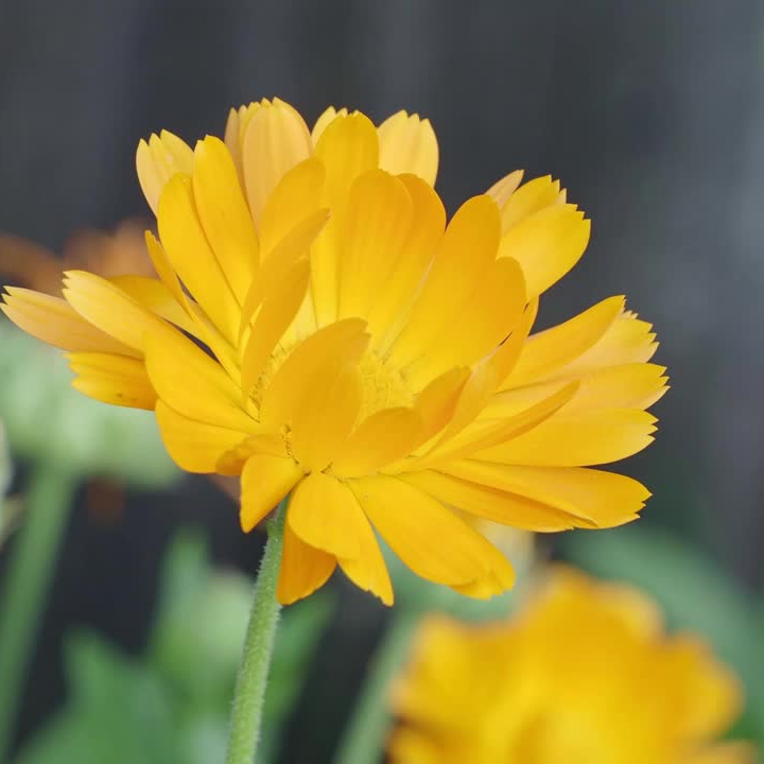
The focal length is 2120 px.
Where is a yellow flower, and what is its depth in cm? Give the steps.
Pixel: (361, 346)
Opposite edges: (9, 291), (644, 492)
Apparent size = sqrt((644 - 9)^2 + (492 - 291)^2) = 666 px
True size ≈ 5.0 cm
Depth = focal length * true size / apparent size = 2120 * 5.0 / 666 = 15.9 cm
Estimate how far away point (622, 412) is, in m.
0.159
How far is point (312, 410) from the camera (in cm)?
15.6
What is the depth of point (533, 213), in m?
0.165
